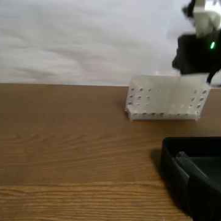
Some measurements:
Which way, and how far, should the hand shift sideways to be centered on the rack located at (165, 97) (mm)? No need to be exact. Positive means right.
156
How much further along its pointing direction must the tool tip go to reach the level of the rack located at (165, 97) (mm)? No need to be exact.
364
